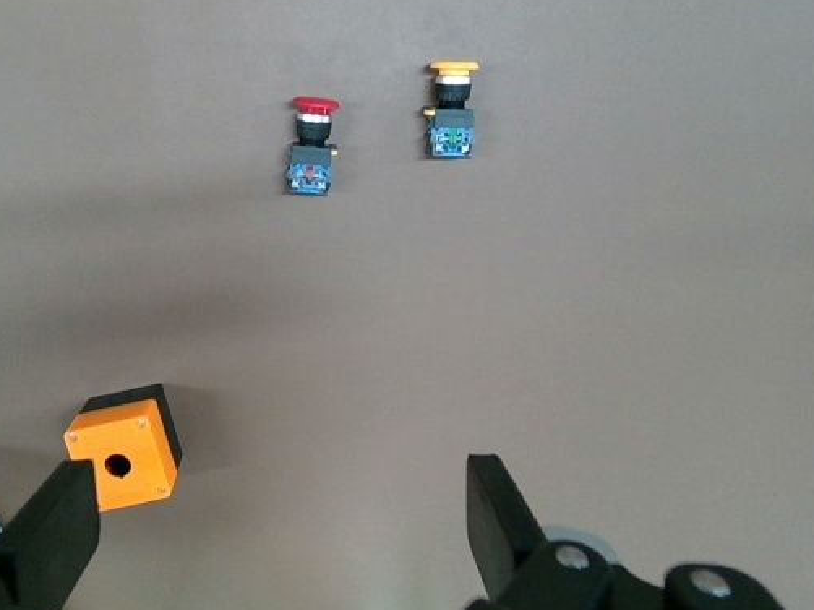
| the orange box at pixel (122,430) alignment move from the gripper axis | Left 15 centimeters, then down 14 centimeters |
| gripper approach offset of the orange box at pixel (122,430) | 34 centimeters |
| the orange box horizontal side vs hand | Left |
